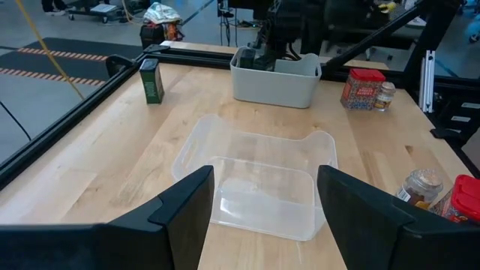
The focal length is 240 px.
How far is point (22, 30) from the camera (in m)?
3.297
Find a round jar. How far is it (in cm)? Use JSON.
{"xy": [422, 187], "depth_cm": 31.9}
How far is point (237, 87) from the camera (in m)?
0.536
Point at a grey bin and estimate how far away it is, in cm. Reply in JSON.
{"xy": [283, 87], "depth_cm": 51.4}
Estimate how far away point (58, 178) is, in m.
0.362
